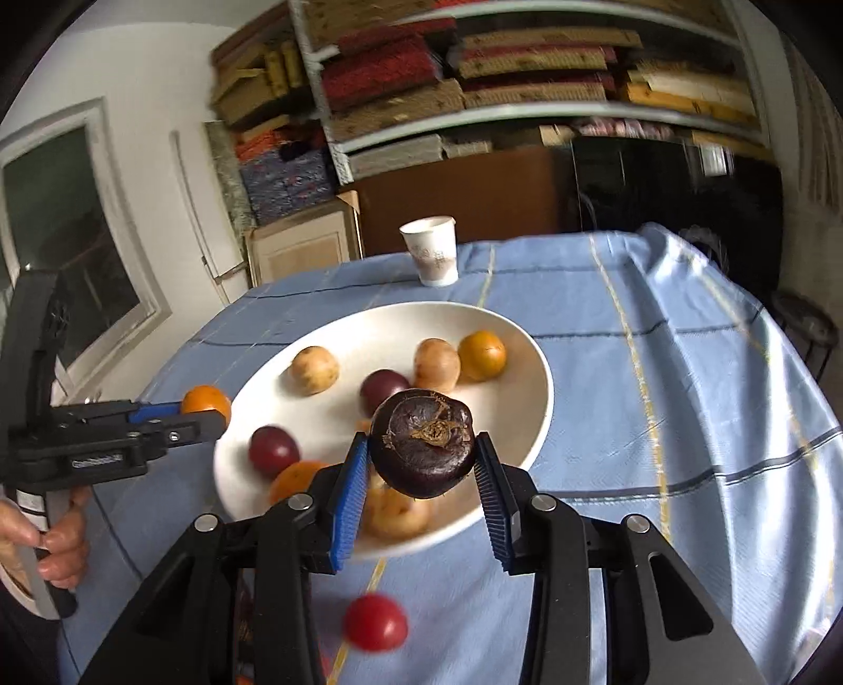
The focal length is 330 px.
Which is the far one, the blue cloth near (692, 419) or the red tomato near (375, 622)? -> The farther one is the blue cloth.
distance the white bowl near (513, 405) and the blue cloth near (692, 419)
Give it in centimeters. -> Approximately 13.3 cm.
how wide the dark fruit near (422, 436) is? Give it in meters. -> Close to 0.037 m.
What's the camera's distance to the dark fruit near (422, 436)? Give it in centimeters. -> It's about 11.3 cm away.
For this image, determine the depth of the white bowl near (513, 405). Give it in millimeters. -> 216 mm.
